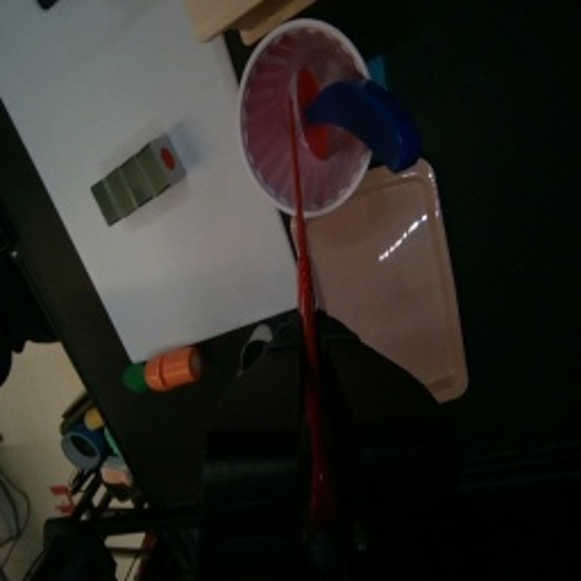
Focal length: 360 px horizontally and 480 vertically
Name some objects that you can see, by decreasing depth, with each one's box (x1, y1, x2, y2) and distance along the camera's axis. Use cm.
blue tape roll: [61, 424, 109, 470], 88.6 cm
white board: [0, 0, 295, 361], 39.1 cm
beige plastic tray: [306, 159, 468, 402], 38.7 cm
blue plastic object: [365, 54, 388, 91], 32.7 cm
pink plastic cup: [238, 18, 372, 218], 27.4 cm
blue plastic object: [304, 79, 420, 172], 21.6 cm

